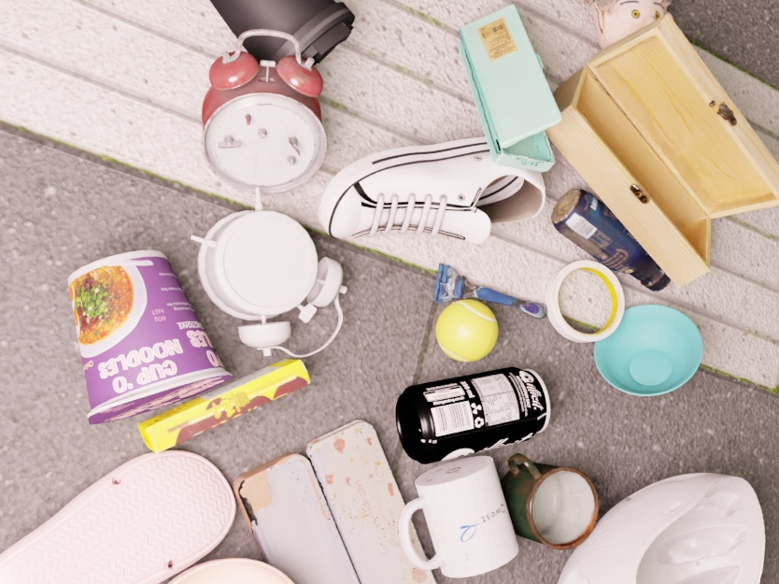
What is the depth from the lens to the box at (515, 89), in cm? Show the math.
Edge pixels: (490, 14), (543, 172)
Physical size across the line of sight ≈ 17.2 cm
Apparent size = √((543 - 490)² + (172 - 14)²) = 167 px
Focal length ≈ 860 px
Depth = focal length × physical size / apparent size = 860 × 17.2 / 167 = 88.6 cm
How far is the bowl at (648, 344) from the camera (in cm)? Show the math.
Edge pixels: (593, 349), (703, 349)
Physical size across the line of sight ≈ 12.7 cm
Apparent size = 703 - 593 = 110 px
Depth = focal length × physical size / apparent size = 860 × 12.7 / 110 = 99.3 cm
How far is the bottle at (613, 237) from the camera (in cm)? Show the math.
Edge pixels: (559, 200), (665, 287)
Physical size across the line of sight ≈ 15.9 cm
Apparent size = √((665 - 559)² + (287 - 200)²) = 137 px
Depth = focal length × physical size / apparent size = 860 × 15.9 / 137 = 99.8 cm
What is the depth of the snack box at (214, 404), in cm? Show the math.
Edge pixels: (143, 441), (305, 366)
Physical size across the line of sight ≈ 16.3 cm
Apparent size = √((305 - 143)² + (441 - 366)²) = 179 px
Depth = focal length × physical size / apparent size = 860 × 16.3 / 179 = 78.3 cm
